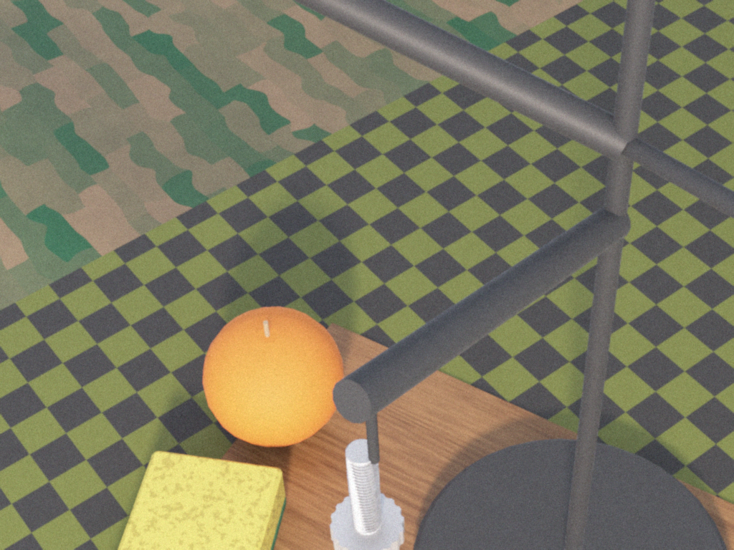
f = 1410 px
- please estimate depth for the bolt @ [365, 508]
- 17.4 inches
- Please tell me the depth of the point at [140, 79] as seen from the camera.
- 79.9 inches
- The point at [309, 354] or the point at [692, 154]: which one is farther away from the camera?
- The point at [692, 154]
